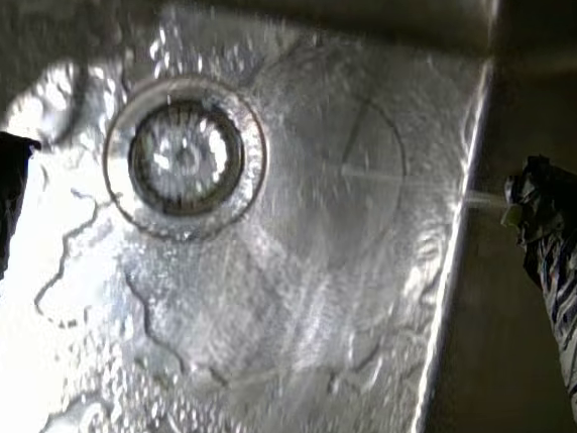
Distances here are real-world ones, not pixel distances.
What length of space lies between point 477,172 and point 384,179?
71mm

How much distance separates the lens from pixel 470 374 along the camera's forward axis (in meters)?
0.518

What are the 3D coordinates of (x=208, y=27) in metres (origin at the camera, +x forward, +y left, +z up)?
(0.433, 0.054, 0.125)

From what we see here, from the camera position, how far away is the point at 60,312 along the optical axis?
0.432m

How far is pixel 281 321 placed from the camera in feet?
1.631

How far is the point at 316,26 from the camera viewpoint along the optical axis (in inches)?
18.02

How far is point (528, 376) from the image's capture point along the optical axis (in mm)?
475

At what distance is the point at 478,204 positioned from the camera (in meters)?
0.517

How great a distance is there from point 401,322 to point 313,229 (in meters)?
0.110

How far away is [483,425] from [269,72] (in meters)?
0.301

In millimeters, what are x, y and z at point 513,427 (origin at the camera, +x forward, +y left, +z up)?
(482, -156, -148)

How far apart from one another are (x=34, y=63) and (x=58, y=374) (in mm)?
211

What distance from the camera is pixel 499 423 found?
49.2 centimetres

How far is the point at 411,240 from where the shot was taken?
1.712ft

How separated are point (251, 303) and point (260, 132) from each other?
125 millimetres

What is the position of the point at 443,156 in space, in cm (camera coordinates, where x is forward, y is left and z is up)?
(51.6, -11.4, 4.5)

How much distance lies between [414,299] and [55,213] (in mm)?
283

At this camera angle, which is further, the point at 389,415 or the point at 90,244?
the point at 389,415

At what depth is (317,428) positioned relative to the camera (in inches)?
20.61

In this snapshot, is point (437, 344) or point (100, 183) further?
point (437, 344)
